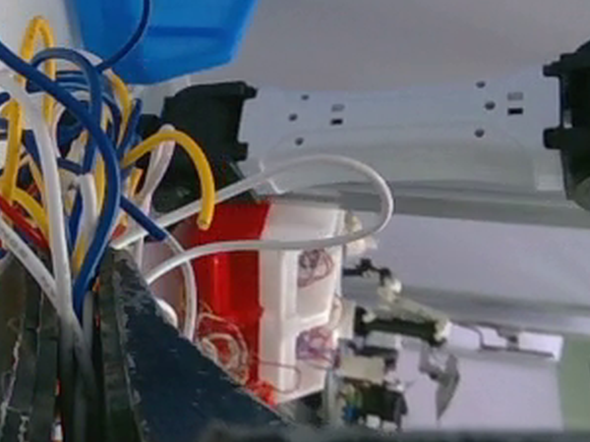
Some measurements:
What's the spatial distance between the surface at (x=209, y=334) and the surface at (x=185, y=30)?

0.447 meters.

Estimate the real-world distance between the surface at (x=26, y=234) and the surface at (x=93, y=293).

0.025 meters.

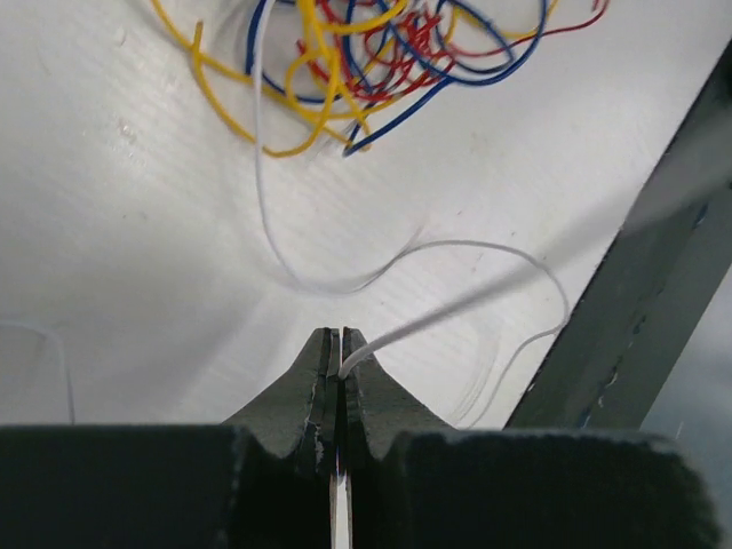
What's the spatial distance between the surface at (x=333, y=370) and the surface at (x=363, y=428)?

0.032 meters.

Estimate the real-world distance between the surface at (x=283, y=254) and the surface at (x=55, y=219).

0.073 meters.

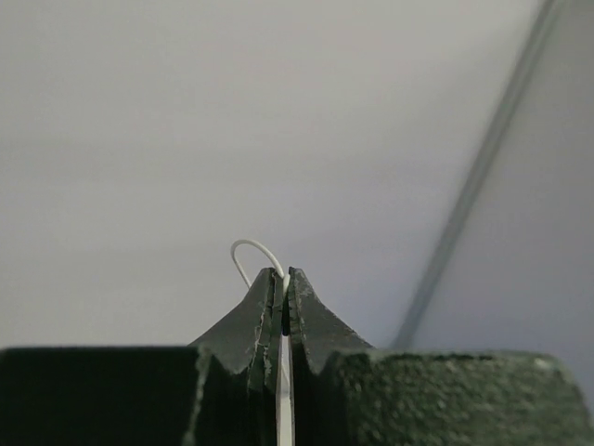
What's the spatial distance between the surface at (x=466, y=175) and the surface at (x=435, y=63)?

0.232 meters.

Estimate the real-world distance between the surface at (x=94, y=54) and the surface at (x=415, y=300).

0.714 meters.

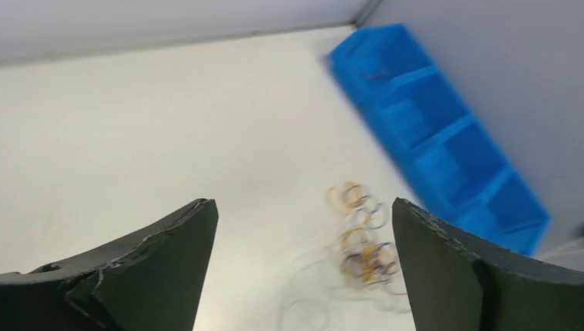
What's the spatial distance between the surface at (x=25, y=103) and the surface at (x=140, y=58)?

0.189 meters.

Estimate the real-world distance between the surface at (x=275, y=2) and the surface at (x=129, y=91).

0.372 meters.

